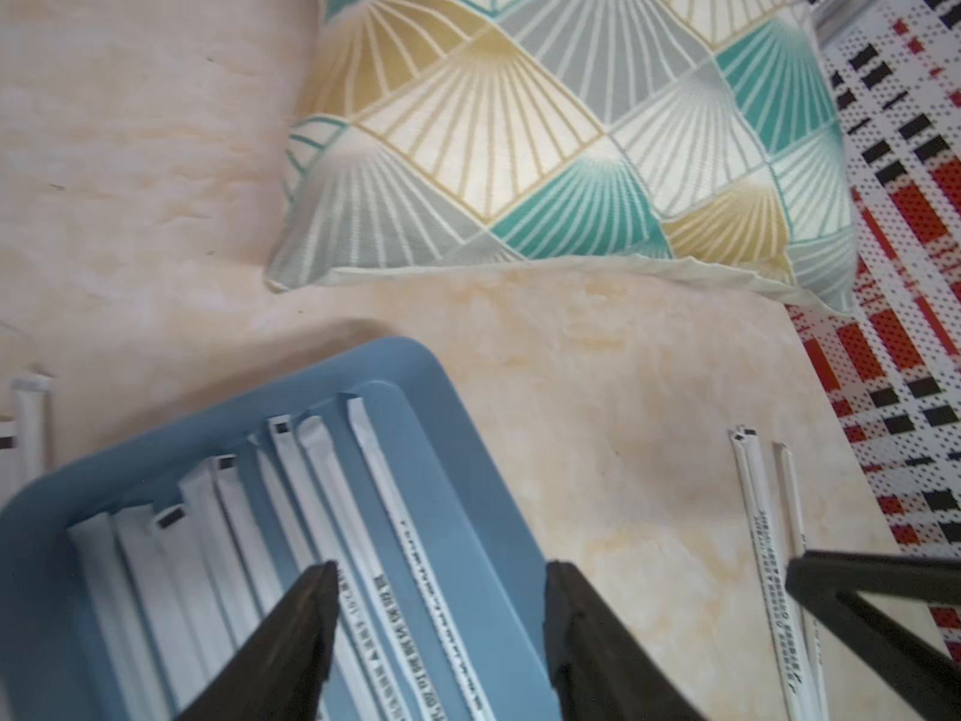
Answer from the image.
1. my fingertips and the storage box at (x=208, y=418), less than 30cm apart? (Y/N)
Y
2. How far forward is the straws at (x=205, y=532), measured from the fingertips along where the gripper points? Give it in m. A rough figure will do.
The straws at (x=205, y=532): 0.06m.
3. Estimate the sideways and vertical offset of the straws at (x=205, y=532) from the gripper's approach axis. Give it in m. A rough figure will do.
Shift 0.10m left and 0.06m down.
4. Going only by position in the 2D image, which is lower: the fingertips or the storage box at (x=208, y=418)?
The fingertips are lower in the 2D image.
